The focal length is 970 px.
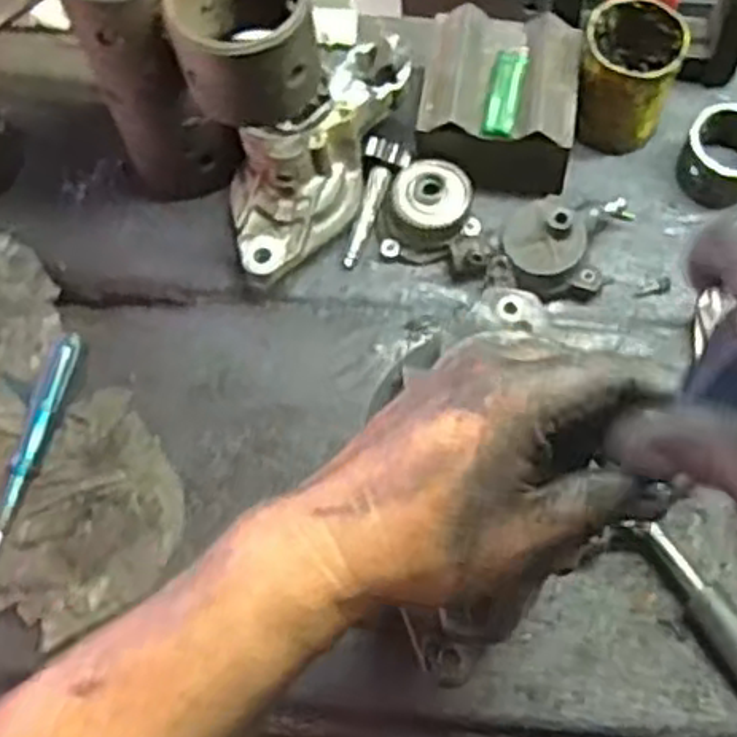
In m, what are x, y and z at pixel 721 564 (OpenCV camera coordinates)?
(0.247, 0.135, 0.672)

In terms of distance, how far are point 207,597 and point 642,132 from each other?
1.875 feet

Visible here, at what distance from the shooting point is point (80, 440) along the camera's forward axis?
2.443 ft

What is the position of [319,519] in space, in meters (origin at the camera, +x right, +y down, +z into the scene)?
(-0.017, 0.054, 0.367)

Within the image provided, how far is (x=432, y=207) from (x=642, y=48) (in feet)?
0.763

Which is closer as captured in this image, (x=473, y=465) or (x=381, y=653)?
(x=473, y=465)

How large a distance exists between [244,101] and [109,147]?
24.2 centimetres

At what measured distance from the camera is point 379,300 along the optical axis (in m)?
0.770

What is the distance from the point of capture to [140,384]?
763 mm

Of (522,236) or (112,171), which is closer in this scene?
(522,236)

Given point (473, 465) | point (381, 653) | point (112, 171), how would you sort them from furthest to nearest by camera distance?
1. point (112, 171)
2. point (381, 653)
3. point (473, 465)

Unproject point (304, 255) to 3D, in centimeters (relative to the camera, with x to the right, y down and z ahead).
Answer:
(-4.8, -8.9, 75.3)

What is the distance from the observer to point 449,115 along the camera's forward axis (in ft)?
2.362

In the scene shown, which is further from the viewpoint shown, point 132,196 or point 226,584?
point 132,196

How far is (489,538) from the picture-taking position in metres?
0.357

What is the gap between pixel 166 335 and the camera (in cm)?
77.5

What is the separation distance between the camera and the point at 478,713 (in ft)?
2.167

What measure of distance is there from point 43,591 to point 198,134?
13.41 inches

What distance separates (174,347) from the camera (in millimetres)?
770

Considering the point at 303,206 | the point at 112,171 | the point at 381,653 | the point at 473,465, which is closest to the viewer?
the point at 473,465

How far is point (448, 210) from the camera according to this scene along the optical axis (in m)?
0.737

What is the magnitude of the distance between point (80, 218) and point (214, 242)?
0.116m

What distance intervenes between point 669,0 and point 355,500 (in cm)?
52.4
